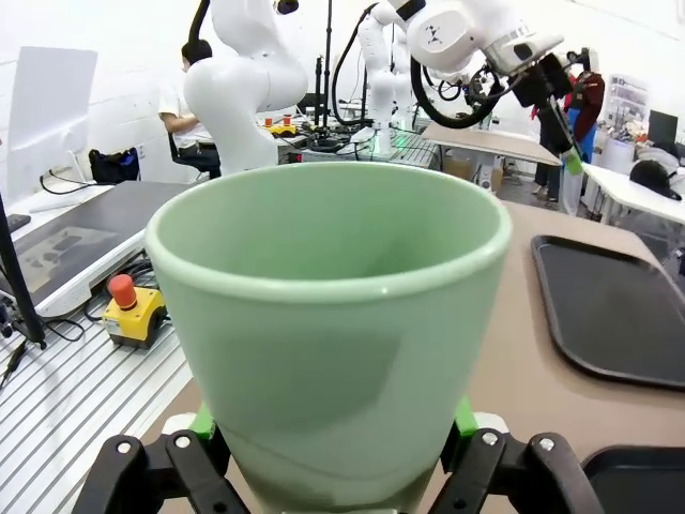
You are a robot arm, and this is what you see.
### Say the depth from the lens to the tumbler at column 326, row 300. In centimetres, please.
5.5

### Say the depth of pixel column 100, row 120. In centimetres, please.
236.6

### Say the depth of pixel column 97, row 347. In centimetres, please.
51.5

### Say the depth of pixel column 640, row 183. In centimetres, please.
120.8

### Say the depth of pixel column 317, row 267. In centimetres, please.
13.3

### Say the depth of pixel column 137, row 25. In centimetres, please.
242.0

